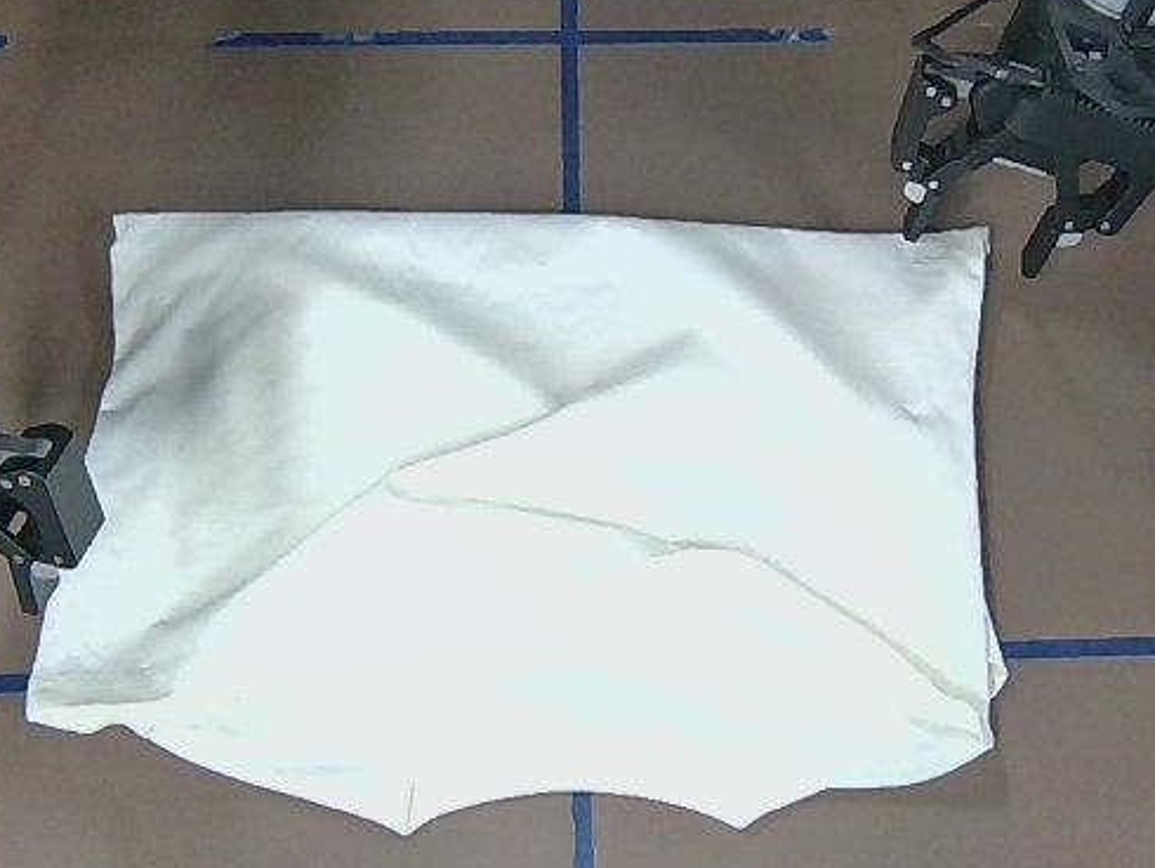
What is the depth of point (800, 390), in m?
0.88
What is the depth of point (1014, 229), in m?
0.96
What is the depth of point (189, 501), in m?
0.84
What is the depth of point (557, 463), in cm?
85.7
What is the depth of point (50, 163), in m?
0.94
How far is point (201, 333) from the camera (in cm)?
87.5
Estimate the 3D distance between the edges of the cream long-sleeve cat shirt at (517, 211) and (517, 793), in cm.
32.3
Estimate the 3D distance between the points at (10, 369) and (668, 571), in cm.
37.7
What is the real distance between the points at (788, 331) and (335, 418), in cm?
24.7
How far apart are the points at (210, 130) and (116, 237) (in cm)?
9.3
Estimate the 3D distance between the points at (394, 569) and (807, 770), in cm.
23.1
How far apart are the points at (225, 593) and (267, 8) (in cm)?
38.9
